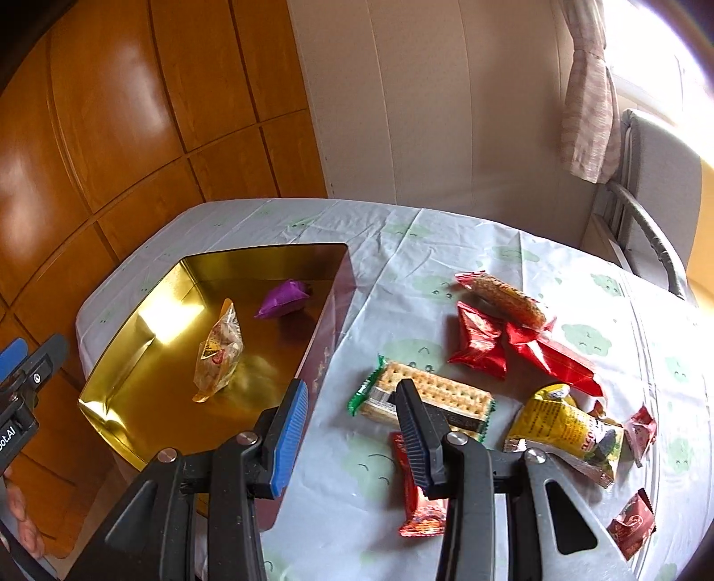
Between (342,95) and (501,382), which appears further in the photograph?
(342,95)

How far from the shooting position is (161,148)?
2.001ft

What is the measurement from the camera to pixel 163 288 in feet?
1.089

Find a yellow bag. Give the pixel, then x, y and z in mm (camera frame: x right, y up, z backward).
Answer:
(567, 425), at (151, -79, -134)

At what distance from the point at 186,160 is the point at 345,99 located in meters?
0.812

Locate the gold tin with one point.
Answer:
[137, 316]

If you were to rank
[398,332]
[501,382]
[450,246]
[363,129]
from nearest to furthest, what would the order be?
[501,382], [398,332], [450,246], [363,129]

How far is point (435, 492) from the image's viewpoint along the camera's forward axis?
0.063 metres

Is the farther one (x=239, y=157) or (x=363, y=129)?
(x=363, y=129)

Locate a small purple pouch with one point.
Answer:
(284,304)

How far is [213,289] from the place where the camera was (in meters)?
0.365

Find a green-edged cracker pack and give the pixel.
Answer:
(440,391)

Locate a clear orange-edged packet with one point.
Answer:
[219, 353]

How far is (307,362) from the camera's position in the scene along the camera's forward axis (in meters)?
0.188

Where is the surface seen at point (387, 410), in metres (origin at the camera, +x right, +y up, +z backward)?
(0.026, -0.070, -0.187)

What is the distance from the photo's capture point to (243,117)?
840 millimetres

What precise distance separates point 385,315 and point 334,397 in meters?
0.100

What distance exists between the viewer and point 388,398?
0.635 feet

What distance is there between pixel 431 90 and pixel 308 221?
0.977m

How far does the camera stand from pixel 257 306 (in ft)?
1.043

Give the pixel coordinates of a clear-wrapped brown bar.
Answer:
[509, 295]

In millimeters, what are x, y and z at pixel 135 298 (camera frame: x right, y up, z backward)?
(-411, 26, -407)
